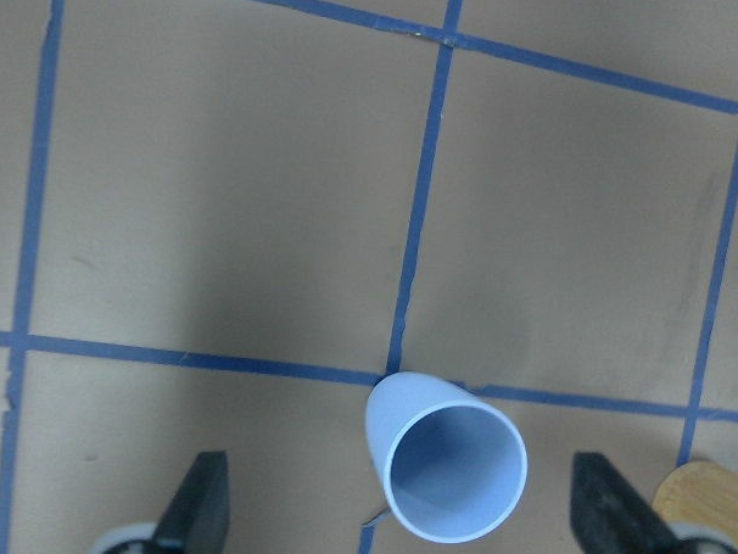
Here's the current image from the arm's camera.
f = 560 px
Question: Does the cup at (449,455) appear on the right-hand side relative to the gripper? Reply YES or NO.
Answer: YES.

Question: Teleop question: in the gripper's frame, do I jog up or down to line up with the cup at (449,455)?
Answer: Down.

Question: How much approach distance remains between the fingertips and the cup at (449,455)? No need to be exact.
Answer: 0.20 m.

